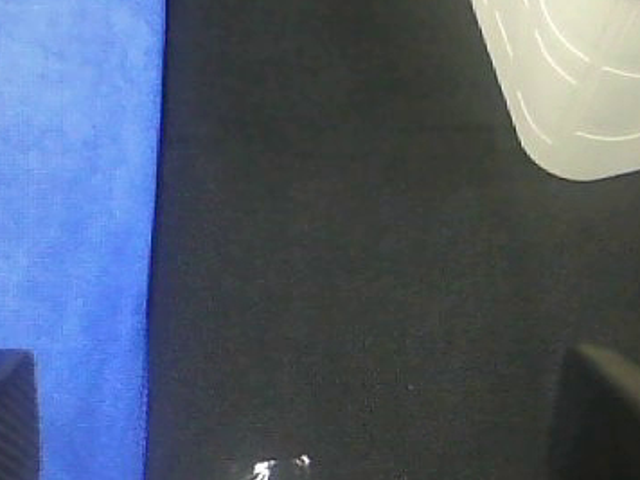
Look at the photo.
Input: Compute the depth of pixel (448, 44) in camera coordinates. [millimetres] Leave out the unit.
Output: 509
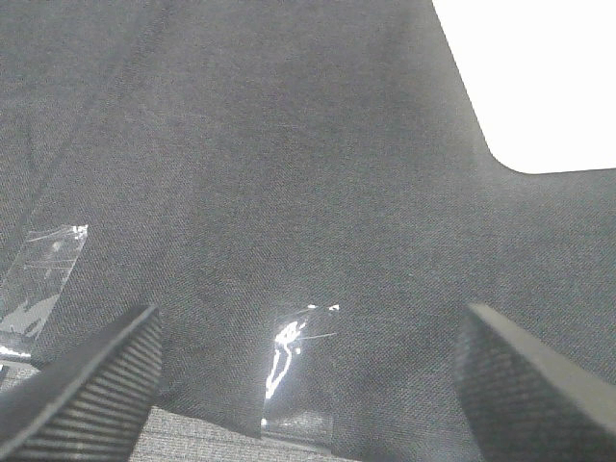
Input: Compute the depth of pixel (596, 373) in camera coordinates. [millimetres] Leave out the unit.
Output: 324
